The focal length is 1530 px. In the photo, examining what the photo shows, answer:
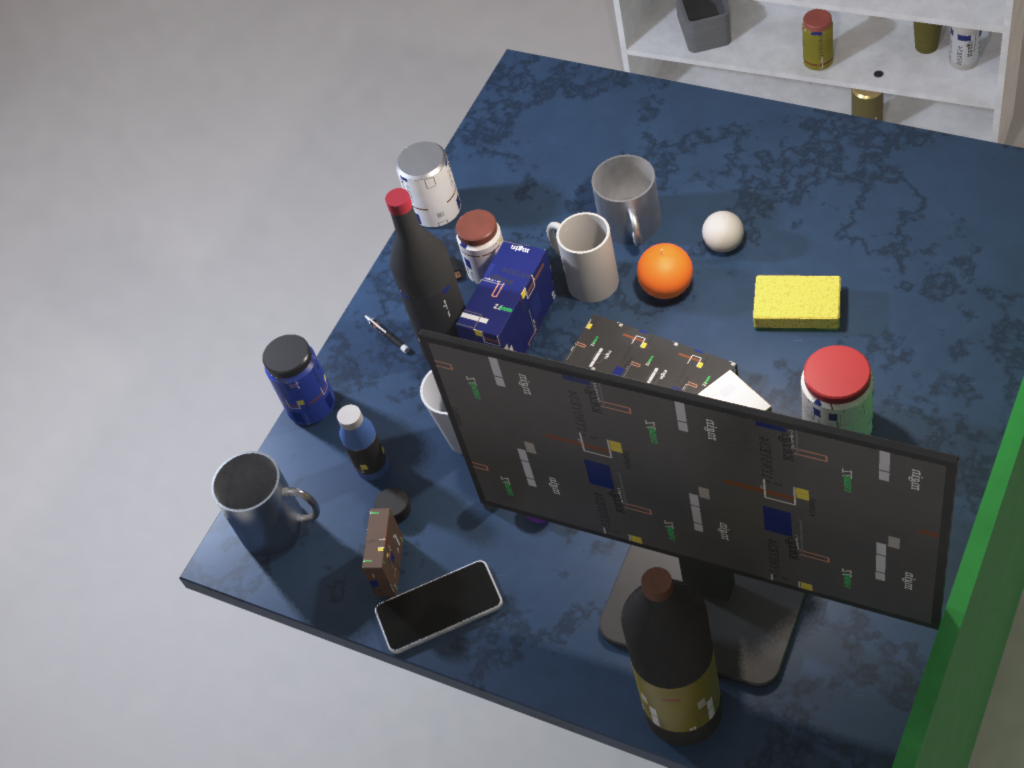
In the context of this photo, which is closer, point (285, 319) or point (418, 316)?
point (418, 316)

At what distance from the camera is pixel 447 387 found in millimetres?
1619

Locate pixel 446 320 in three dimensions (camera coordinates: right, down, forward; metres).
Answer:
(-0.086, -0.083, 2.008)

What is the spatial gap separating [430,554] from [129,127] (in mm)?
2200

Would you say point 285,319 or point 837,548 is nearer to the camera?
point 837,548

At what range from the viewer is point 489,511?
1.94m

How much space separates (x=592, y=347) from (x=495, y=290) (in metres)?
0.15

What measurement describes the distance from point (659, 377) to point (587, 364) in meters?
0.10

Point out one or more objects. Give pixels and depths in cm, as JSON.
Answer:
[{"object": "bottle", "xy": [422, 271], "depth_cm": 192.8}]

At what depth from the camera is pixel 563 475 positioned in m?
1.68

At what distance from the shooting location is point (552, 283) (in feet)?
6.88

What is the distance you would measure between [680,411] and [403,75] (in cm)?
239.5

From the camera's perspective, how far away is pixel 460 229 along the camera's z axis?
2.09 m

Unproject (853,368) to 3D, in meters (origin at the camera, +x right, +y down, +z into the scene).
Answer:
(0.407, -0.018, 1.822)

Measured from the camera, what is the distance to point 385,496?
6.407ft

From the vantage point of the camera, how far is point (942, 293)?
200.8 centimetres

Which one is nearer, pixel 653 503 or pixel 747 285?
pixel 653 503

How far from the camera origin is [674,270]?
2.03 metres
